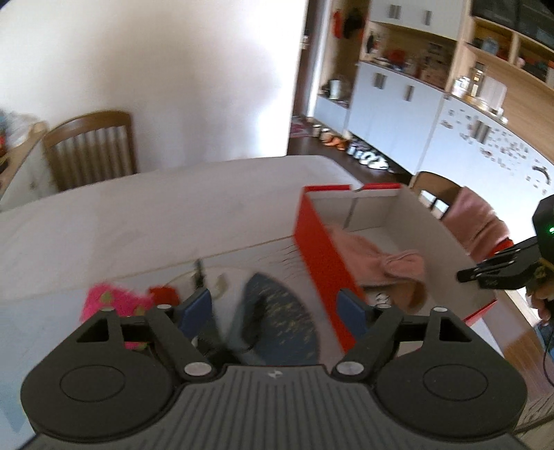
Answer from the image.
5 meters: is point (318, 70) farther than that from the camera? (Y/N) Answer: N
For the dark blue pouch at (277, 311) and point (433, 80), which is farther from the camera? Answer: Probably point (433, 80).
